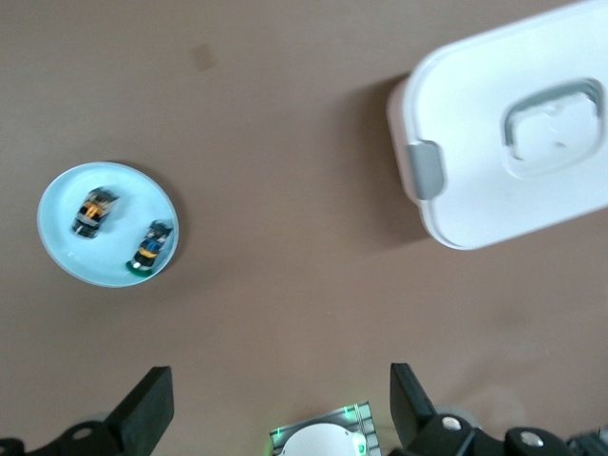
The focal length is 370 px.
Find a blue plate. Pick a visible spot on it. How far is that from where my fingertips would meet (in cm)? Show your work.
Where the fingertips would meet: at (283, 371), depth ≈ 16.4 cm
Blue plate: at (96, 260), depth ≈ 54.9 cm
Ahead = object depth − fingertip depth = 54.9 − 16.4 = 38.5 cm
Right of the fingertips ≈ -30.6 cm
Down from the fingertips ≈ -1.9 cm
Distance = √(ahead² + right² + down²) = √(38.5² + (-30.6)² + (-1.9)²) = 49.2 cm
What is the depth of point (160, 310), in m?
0.589
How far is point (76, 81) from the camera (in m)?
0.476
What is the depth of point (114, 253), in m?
0.550
